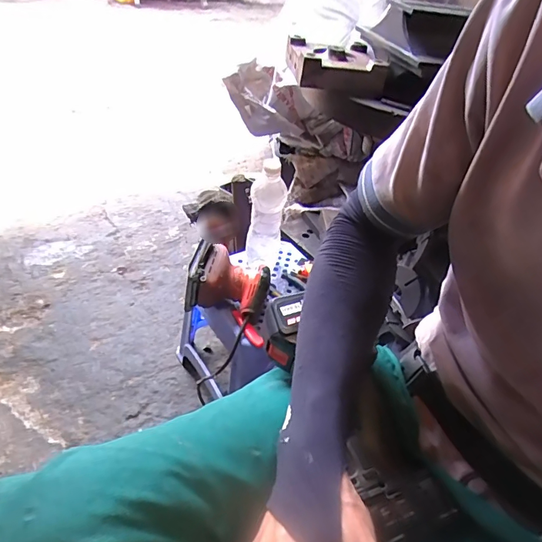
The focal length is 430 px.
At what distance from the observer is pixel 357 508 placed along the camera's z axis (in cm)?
26.2

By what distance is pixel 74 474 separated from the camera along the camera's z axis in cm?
30.4

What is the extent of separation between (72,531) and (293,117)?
1.05 m

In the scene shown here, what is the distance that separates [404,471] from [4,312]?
3.180 feet

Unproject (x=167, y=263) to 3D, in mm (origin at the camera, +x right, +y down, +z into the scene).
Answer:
(-282, -22, 1170)

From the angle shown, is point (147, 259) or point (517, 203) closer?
point (517, 203)

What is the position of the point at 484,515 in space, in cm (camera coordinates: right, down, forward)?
(18.0, 20.6, 36.2)

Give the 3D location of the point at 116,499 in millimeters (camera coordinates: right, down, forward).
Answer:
(-107, 157, 294)

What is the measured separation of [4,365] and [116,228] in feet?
1.59

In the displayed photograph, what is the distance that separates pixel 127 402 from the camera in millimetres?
861

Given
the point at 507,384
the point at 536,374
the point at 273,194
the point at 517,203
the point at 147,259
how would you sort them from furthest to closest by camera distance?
the point at 147,259
the point at 273,194
the point at 507,384
the point at 536,374
the point at 517,203

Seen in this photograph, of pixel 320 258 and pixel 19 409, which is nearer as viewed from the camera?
pixel 320 258

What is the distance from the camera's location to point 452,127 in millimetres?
291

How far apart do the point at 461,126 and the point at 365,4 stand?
3.619 ft

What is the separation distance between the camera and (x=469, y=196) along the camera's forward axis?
0.965 ft

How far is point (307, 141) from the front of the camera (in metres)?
1.21

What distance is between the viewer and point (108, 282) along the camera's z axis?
43.79 inches

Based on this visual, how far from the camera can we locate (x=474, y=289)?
34.2 cm

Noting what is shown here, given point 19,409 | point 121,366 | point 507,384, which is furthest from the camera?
point 121,366

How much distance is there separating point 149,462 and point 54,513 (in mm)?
66

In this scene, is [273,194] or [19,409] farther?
[19,409]

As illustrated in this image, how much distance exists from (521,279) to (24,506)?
1.204 ft

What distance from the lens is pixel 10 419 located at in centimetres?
79.1
